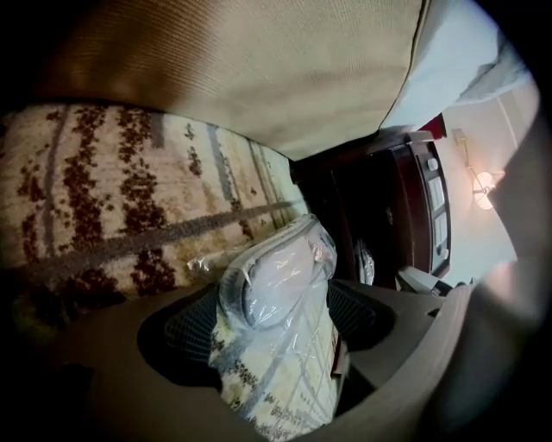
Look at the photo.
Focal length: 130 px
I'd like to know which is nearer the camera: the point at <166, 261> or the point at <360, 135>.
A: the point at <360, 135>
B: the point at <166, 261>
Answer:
B: the point at <166, 261>
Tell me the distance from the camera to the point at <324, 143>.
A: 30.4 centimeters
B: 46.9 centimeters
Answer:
A: 30.4 centimeters
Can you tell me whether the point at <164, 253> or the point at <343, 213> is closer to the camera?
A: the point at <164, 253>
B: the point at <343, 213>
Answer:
A: the point at <164, 253>
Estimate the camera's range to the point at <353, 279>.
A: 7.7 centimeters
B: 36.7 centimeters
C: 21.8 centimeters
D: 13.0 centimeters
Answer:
B: 36.7 centimeters
